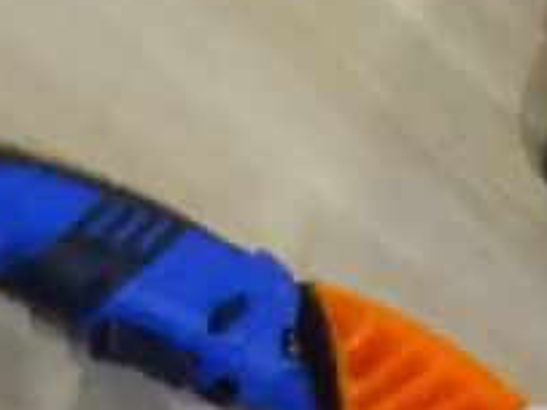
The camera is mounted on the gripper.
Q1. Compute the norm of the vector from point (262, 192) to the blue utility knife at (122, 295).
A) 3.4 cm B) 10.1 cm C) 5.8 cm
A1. B

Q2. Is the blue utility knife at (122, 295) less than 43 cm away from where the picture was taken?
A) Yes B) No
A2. A

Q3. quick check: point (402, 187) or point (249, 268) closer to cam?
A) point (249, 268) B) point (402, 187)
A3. A

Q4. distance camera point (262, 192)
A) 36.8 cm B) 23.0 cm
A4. A

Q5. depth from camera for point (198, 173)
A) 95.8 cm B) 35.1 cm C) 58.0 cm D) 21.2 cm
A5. B

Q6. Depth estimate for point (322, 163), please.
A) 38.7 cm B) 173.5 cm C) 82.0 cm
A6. A

